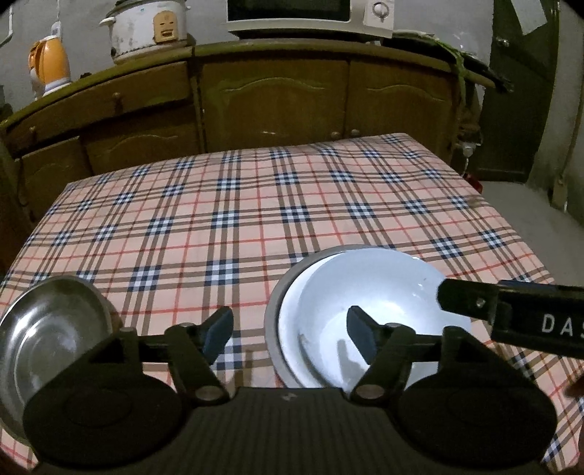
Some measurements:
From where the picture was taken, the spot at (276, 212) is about 35.5 centimetres away.
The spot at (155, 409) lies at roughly 5.0 centimetres from the camera.
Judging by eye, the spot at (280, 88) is 53.8 centimetres from the camera.
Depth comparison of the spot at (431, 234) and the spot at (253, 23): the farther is the spot at (253, 23).
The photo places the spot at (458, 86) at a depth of 51.8 centimetres.
